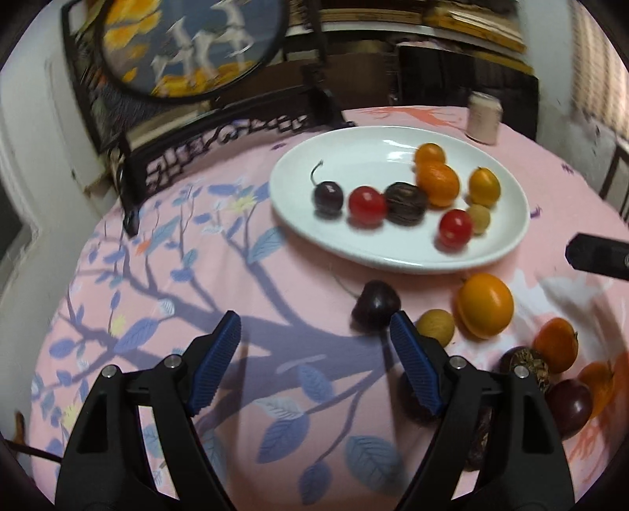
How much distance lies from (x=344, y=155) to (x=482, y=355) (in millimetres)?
261

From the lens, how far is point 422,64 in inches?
72.65

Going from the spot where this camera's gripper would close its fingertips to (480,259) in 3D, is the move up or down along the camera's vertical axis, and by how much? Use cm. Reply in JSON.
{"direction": "up", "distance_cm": 2.9}

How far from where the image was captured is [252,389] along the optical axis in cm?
12.1

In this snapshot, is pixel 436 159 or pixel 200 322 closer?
pixel 200 322

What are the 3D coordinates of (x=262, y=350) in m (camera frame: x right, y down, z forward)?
(-0.032, 0.063, 0.138)

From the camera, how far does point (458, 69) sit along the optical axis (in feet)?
4.663

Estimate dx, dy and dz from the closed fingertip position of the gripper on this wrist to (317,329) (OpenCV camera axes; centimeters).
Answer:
(0.2, 1.6, 1.5)

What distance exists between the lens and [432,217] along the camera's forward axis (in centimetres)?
19.5

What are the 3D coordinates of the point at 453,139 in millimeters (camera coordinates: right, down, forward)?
(183, -144, 257)

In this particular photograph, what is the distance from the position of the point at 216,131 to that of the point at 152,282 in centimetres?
25.1

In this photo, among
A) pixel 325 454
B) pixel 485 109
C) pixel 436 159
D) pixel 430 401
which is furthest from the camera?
pixel 485 109

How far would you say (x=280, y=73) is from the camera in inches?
33.46

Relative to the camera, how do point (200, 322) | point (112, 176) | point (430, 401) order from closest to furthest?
point (430, 401) → point (200, 322) → point (112, 176)

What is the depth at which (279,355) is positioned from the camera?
0.444 feet

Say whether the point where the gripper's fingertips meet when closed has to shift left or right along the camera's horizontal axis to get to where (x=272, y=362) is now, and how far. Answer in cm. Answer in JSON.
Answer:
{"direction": "left", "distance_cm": 2.5}

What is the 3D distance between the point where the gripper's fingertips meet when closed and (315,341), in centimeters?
2.4

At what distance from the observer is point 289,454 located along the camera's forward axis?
92 mm

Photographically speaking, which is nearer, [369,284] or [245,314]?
[369,284]

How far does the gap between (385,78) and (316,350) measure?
3.812ft

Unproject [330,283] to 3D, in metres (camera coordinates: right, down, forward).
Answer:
(0.012, 0.024, 0.169)

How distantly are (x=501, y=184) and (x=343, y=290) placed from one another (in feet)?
0.685

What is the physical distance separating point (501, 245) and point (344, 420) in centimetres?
15.9

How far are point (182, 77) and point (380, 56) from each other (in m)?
0.962

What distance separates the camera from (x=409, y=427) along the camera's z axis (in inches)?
3.72

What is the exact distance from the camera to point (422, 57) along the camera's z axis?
5.858 feet

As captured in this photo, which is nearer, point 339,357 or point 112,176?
point 339,357
